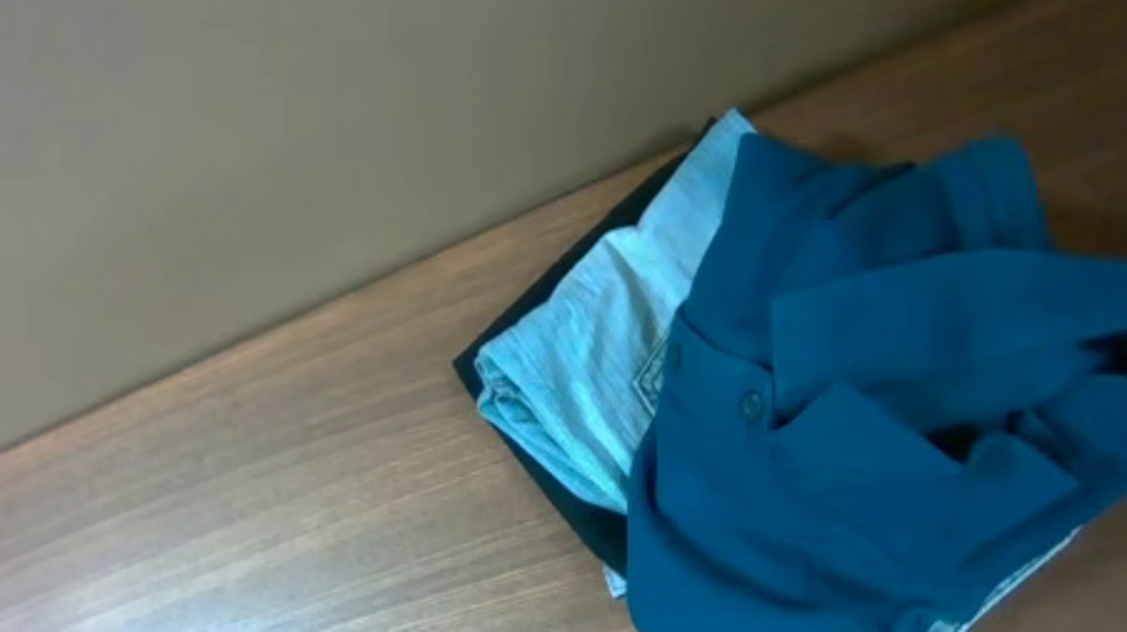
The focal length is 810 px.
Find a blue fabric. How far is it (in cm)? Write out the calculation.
Location: (933, 378)
Edges: (669, 331), (1116, 500)
Span in pixels = sqrt((1116 - 669)^2 + (500 - 331)^2) = 478 px
Physical span: about 20.2 cm
Depth = focal length * physical span / span in pixels = 810 * 20.2 / 478 = 34.2 cm
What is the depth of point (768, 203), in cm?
36.8
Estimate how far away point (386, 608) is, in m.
0.51
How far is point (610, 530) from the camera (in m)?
0.45
